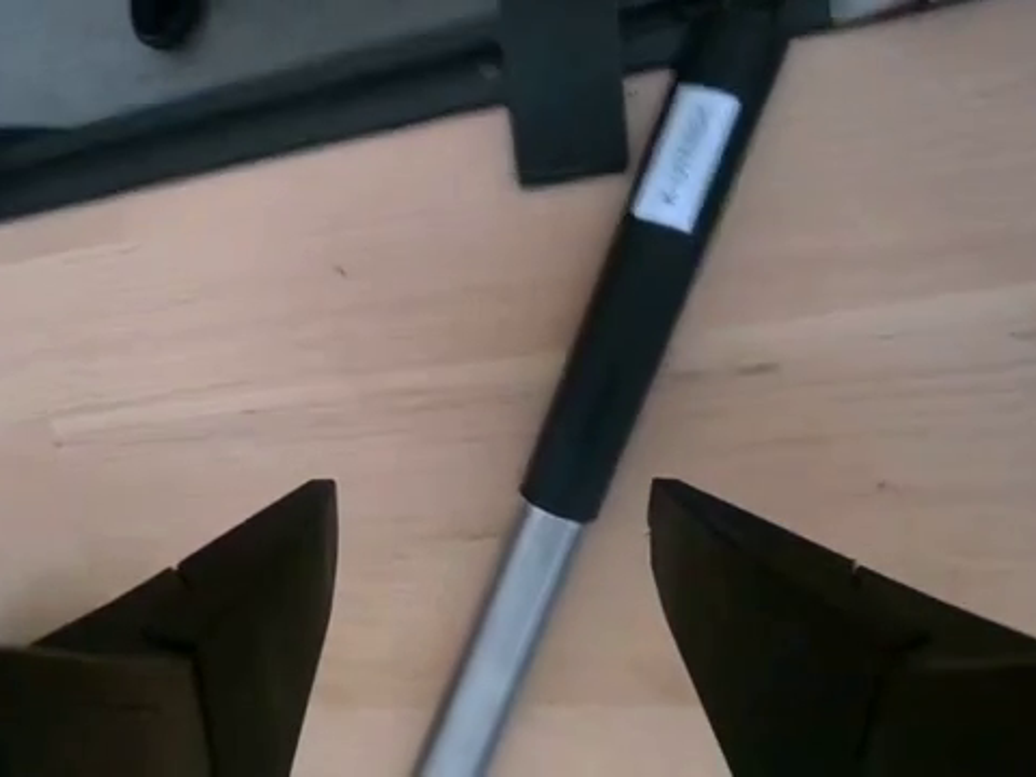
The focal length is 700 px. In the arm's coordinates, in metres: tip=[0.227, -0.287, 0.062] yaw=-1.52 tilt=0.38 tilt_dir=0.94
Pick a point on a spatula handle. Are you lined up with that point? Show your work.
Spatula handle: at (611, 367)
Where the gripper would land: (548, 452)
Gap right in the picture ≈ 0.013 m
Gap up in the picture ≈ 0.019 m
Picture right, in the arm's axes = (cos(yaw), sin(yaw)) = (cos(-1.52), sin(-1.52)) = (0.051, -0.999)
Picture up, in the arm's axes = (-sin(yaw), cos(yaw)) = (0.999, 0.051)
Move = gap right * picture right + gap up * picture up = 0.013 * (0.051, -0.999) + 0.019 * (0.999, 0.051) = (0.020, -0.012) m
Target = tip + move = (0.227, -0.287) + (0.020, -0.012) = (0.247, -0.299) m
Length of the move = sqrt(0.020^2 + (-0.012)^2) = 0.023 m
Lined up (within 0.02 m)? 0.023 >= 0.02, so no
